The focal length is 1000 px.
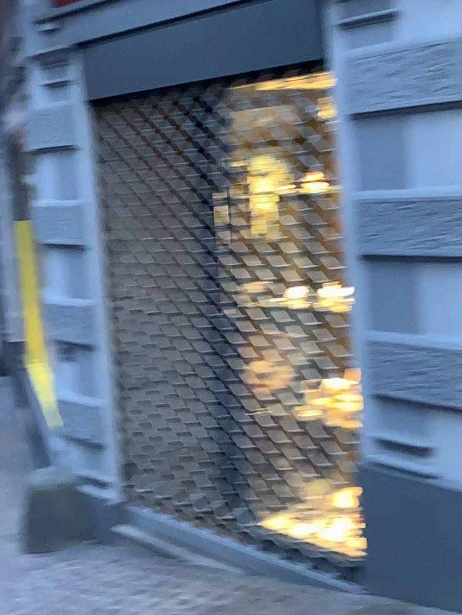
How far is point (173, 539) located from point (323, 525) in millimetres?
875

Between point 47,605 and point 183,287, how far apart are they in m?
1.51

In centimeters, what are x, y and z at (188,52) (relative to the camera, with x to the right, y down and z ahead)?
(-20, -114, 442)

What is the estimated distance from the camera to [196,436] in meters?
4.83

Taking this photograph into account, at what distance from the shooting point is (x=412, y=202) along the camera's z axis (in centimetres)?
360

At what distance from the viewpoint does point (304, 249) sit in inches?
171

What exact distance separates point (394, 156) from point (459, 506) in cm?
129

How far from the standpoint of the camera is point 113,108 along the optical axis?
15.6 feet

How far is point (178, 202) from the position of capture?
15.1ft

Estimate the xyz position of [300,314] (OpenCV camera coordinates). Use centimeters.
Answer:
(31, 3, 445)

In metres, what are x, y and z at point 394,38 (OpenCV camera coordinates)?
(0.59, -0.98, 3.56)

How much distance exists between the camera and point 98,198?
192 inches

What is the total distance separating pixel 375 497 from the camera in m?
3.96

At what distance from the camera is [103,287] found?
497 centimetres

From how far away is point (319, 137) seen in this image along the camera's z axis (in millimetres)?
4192
